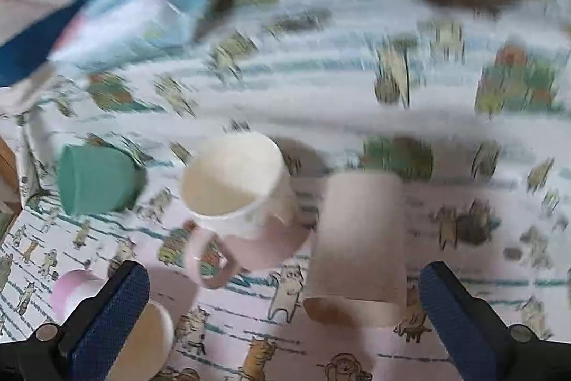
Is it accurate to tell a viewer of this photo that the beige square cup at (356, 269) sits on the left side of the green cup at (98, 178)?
no
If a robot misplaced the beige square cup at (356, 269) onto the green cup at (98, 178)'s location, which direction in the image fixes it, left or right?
right
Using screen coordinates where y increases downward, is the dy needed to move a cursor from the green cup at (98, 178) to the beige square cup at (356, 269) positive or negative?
positive
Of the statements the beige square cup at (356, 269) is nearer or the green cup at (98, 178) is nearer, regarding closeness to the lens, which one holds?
the beige square cup is nearer
